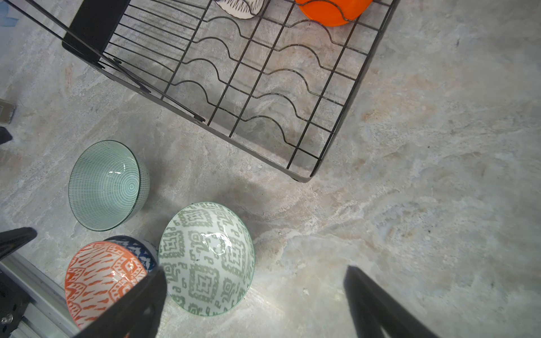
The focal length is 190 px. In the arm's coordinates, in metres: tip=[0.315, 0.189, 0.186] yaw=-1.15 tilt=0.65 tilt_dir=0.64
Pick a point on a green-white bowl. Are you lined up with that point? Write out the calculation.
Green-white bowl: pixel (206, 259)
Going straight down, the gripper lands at: (275, 229)
Error right in the picture ≈ -0.096 m
Error up in the picture ≈ -0.039 m
Picture right, in the arm's axes = (cos(yaw), sin(yaw)) = (cos(-1.15), sin(-1.15)) = (0.408, -0.913)
Picture up, in the arm's axes = (-sin(yaw), cos(yaw)) = (0.913, 0.408)
Move = error right × picture right + error up × picture up = -0.096 × (0.408, -0.913) + (-0.039) × (0.913, 0.408) = (-0.075, 0.072) m
Goal = tip + move = (0.315, 0.189) + (-0.075, 0.072) = (0.240, 0.261) m
Distance to move = √((-0.075)² + 0.072²) = 0.104 m
Lined up (within 0.02 m)? 0.104 ≥ 0.02, so no
